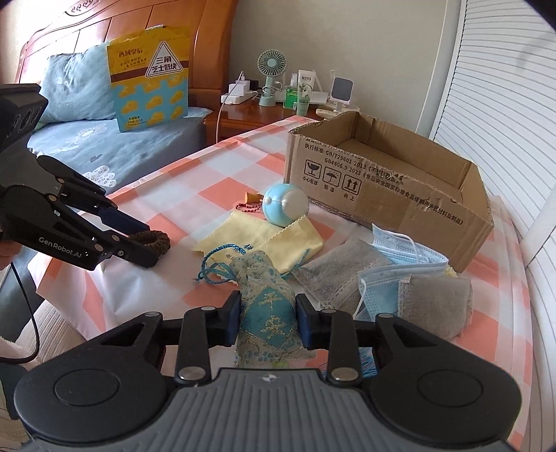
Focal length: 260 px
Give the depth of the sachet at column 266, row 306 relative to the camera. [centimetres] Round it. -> 12 centimetres.
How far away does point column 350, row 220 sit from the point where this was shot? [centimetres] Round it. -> 30 centimetres.
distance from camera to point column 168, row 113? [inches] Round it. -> 28 inches.
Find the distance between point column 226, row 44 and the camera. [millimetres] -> 735 millimetres.
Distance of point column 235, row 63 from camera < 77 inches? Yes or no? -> Yes.
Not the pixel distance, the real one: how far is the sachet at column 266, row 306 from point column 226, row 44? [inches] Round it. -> 38 inches.
